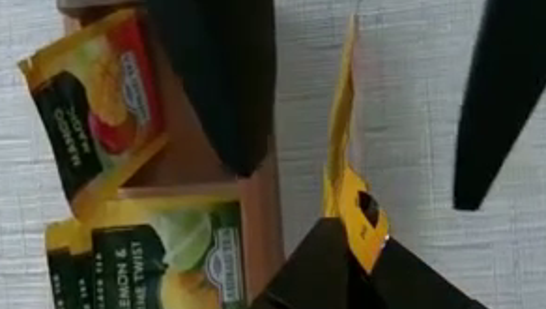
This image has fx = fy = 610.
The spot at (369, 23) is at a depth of 28.1cm.
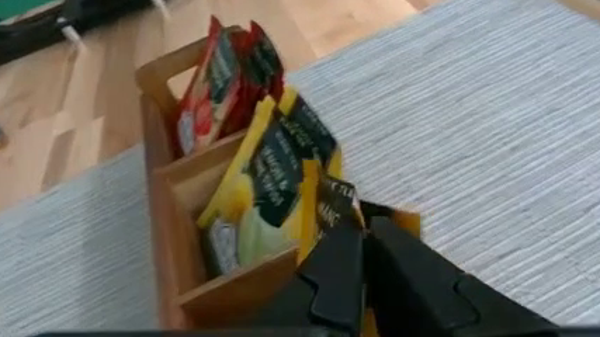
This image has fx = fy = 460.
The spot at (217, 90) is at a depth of 23.1cm.
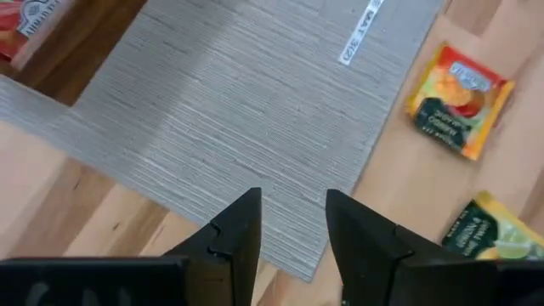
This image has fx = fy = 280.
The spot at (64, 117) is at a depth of 20.6cm.
